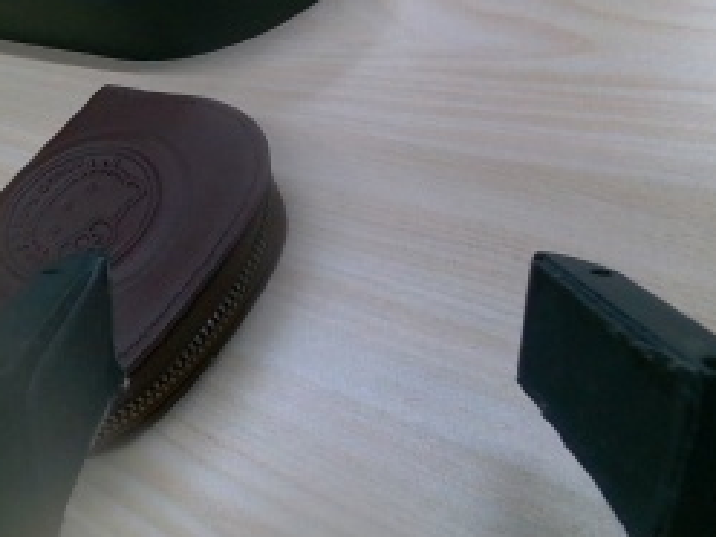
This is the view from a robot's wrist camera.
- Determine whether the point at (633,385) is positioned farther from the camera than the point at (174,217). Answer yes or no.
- No.
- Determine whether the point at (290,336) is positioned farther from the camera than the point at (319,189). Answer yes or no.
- No.
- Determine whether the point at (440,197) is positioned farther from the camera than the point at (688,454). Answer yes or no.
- Yes.
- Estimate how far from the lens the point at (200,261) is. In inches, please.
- 5.9 inches.
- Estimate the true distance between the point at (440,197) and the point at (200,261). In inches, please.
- 2.8 inches.
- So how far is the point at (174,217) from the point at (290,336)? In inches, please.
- 1.7 inches.
